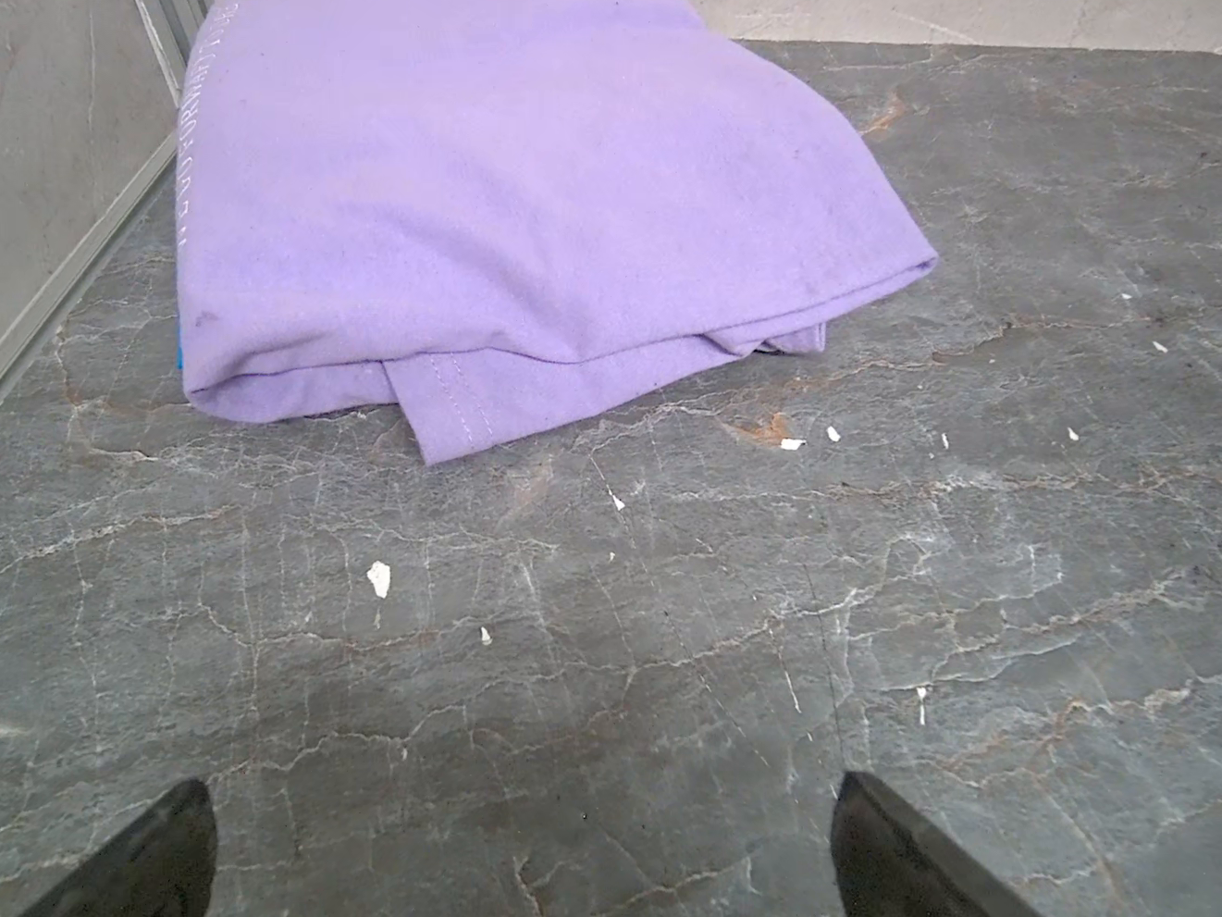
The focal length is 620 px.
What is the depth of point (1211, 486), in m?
0.178
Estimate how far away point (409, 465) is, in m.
0.192
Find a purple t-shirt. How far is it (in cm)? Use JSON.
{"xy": [517, 202], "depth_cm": 19.7}
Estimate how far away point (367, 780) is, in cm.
14.4
